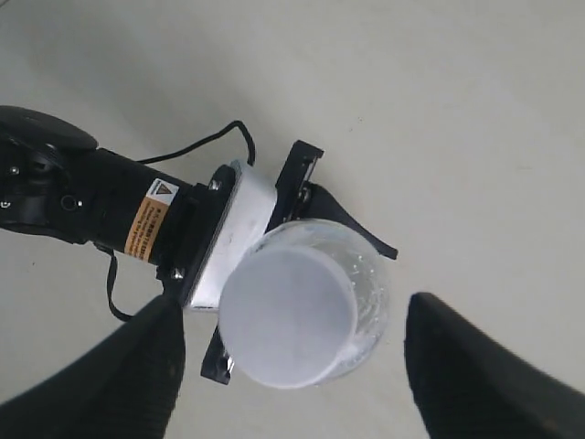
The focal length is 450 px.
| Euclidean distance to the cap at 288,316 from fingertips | 0.7 cm |
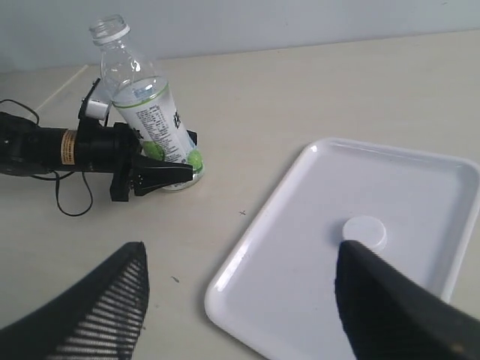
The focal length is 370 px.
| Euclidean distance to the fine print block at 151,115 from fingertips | 32.1 cm |
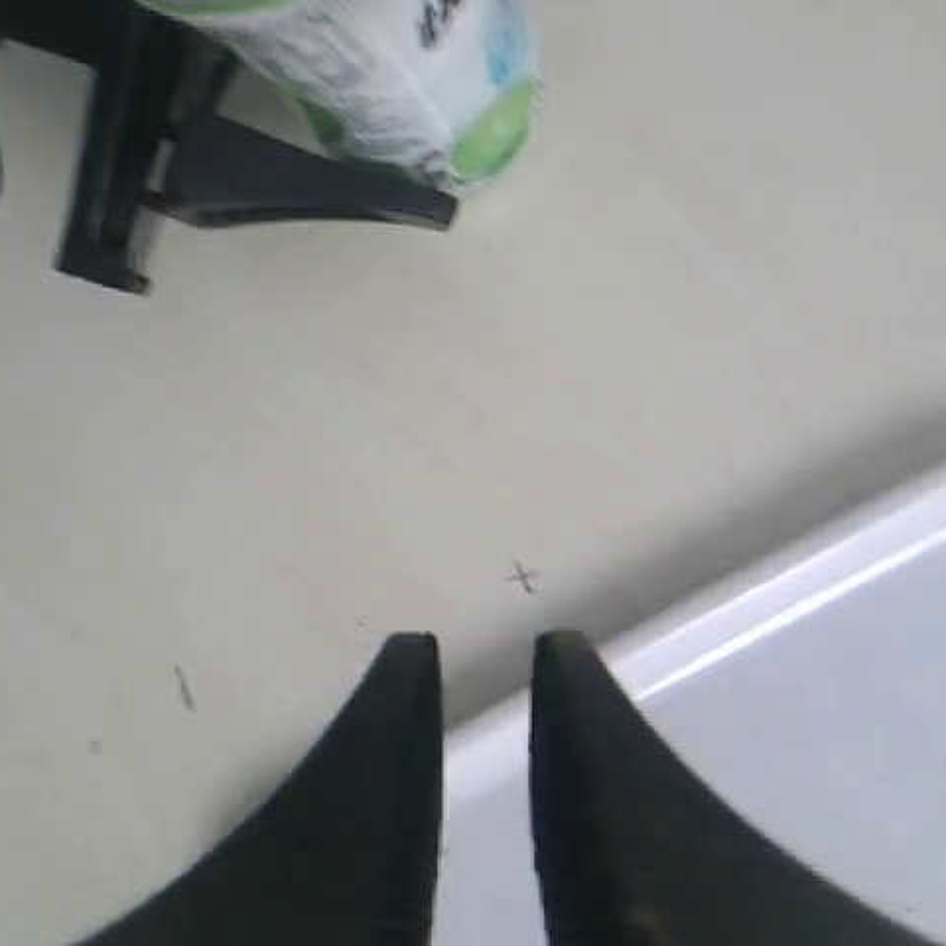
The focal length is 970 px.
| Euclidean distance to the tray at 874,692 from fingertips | 17.1 cm |
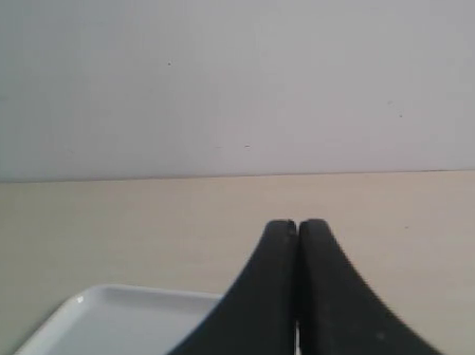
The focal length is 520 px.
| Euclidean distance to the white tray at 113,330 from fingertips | 38.6 cm |
